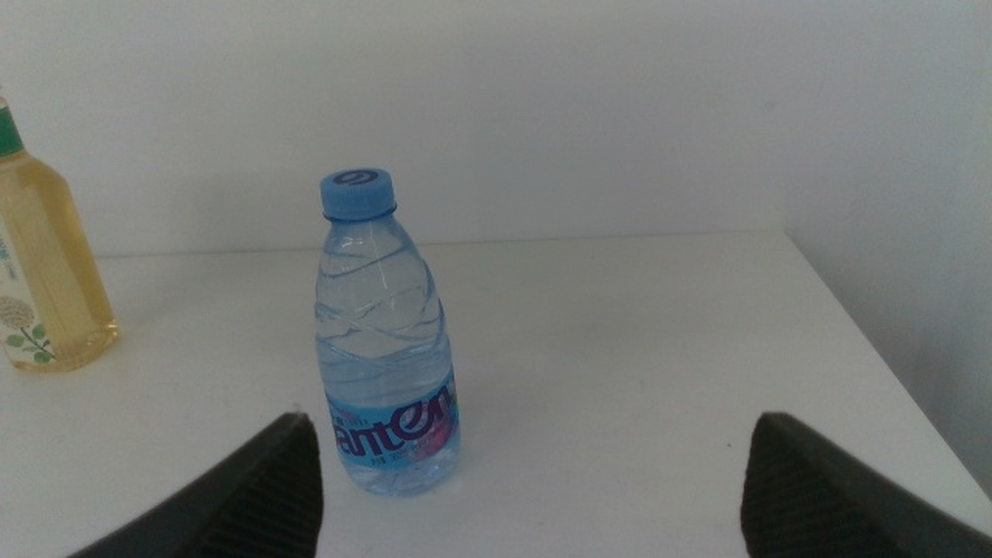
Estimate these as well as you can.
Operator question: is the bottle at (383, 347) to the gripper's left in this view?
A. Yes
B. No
A.

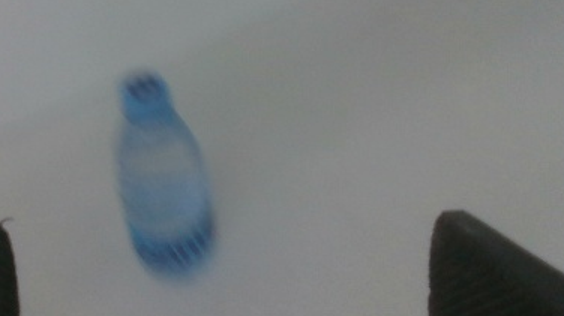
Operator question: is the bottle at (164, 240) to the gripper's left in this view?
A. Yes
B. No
A.

